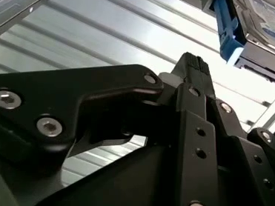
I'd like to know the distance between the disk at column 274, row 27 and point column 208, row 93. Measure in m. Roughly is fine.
Around 0.14 m.
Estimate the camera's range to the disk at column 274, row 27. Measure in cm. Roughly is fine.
Around 24 cm.
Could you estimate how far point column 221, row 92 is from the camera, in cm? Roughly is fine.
Around 40 cm.
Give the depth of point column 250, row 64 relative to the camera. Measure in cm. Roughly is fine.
Around 20 cm.
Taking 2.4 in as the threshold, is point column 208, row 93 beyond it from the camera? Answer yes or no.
Yes.
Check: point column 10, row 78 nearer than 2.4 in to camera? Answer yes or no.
No.
